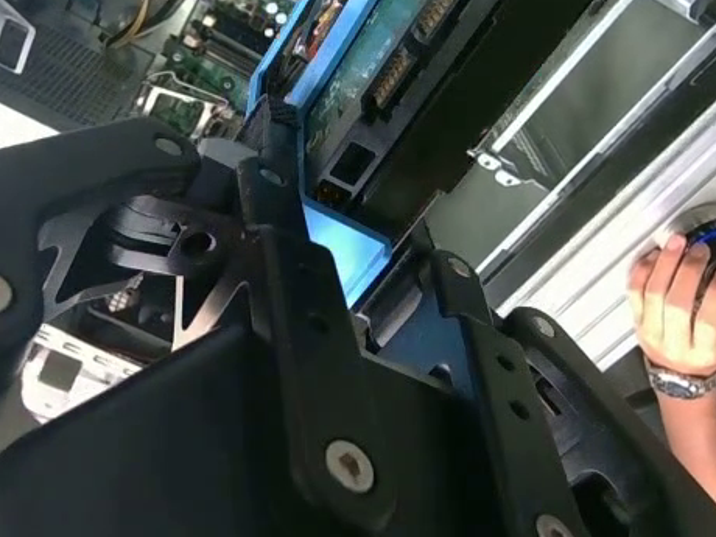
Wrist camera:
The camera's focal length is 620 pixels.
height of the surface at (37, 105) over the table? 14.6 cm
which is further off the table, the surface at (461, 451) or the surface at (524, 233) the surface at (461, 451)
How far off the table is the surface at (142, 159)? 38.0 cm
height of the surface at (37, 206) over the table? 40.0 cm
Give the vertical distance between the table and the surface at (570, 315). 0.0 cm
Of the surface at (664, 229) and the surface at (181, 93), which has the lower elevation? the surface at (664, 229)
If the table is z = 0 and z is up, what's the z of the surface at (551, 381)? 38.8 cm
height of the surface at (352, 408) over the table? 41.9 cm
